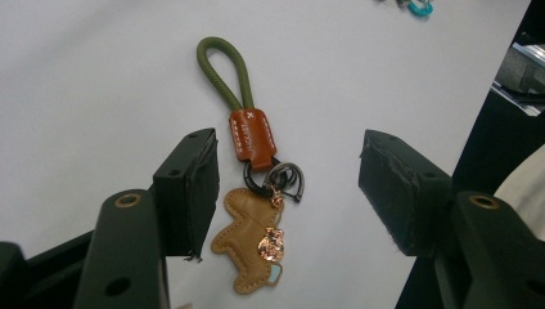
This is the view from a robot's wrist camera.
### What's the depth of the keychain at (x=251, y=240) in this frame, in cm? Return JSON.
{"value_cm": 15.5}

### How wide is the tan leather charm at (x=251, y=129), for grasping purposes, in cm? Return JSON.
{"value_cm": 2.4}

### Please tell me how long the tan leather charm at (x=251, y=129) is. Measure in cm. Return JSON.
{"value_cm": 4.0}

### how far away is the tan leather charm at (x=251, y=129) from the camera in this shot
Measure in cm. Return JSON.
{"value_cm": 17.3}

### How much distance lies between the tan leather charm at (x=251, y=129) and the keychain at (x=251, y=240), point to point, in cm? Return JSON.
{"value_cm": 6.6}

